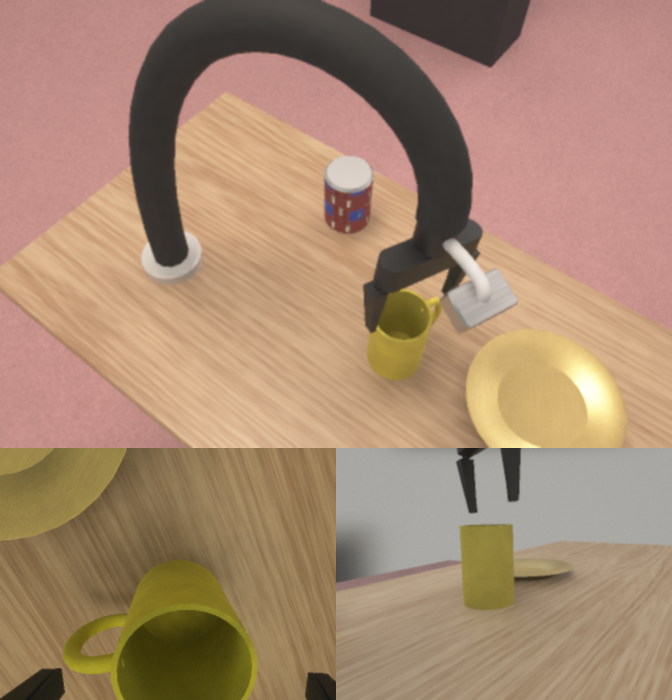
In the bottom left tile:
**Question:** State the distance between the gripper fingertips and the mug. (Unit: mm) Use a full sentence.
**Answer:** The straight-line distance between the gripper tips and the mug is 124mm.

